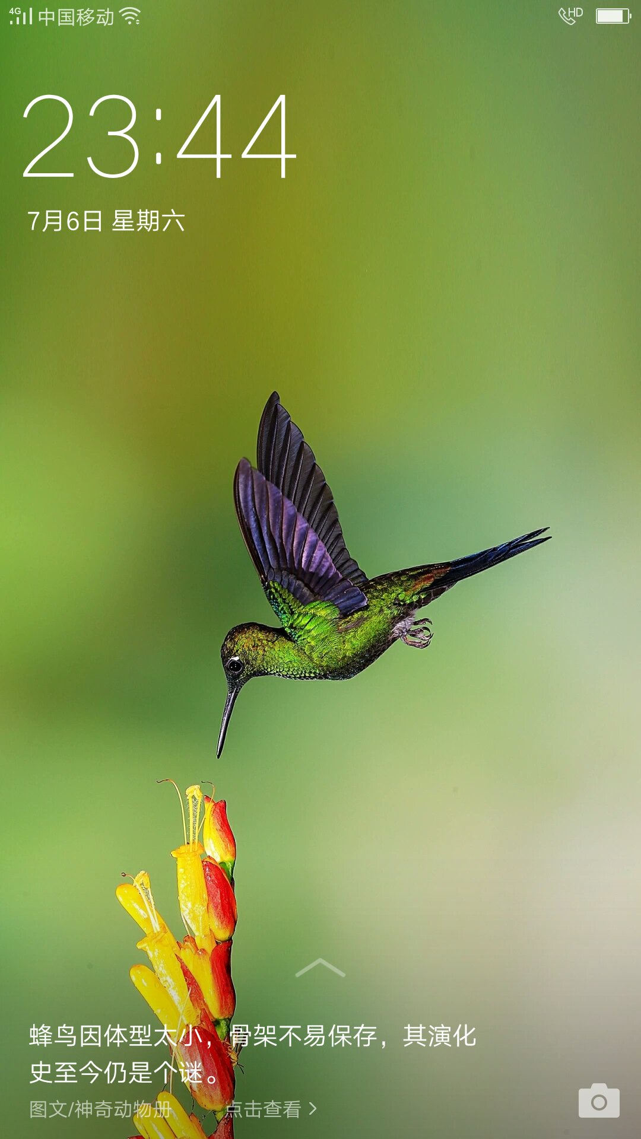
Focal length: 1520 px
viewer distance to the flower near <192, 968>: 17.1 in
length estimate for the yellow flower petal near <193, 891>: 1.2 in
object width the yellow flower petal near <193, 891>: 0.3 in
